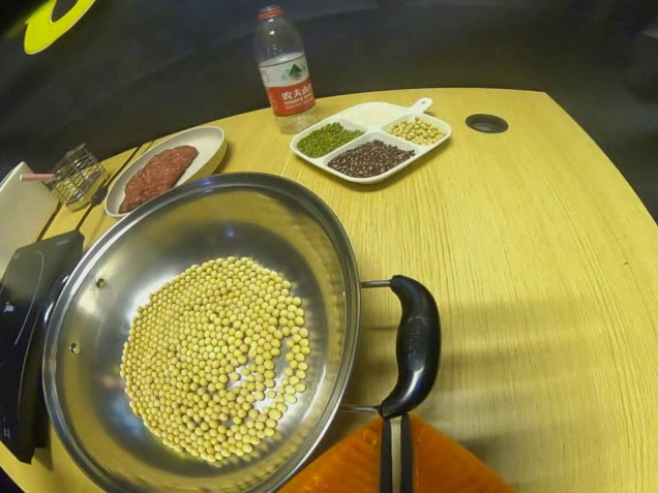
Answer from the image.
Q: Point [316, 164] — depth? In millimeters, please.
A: 351 mm
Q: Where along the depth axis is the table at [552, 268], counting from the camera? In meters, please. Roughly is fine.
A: 0.21 m
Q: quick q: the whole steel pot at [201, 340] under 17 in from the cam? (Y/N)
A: Y
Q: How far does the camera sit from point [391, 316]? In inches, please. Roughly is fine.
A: 9 in
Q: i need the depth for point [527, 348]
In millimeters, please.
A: 175 mm
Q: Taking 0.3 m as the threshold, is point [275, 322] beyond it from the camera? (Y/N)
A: N
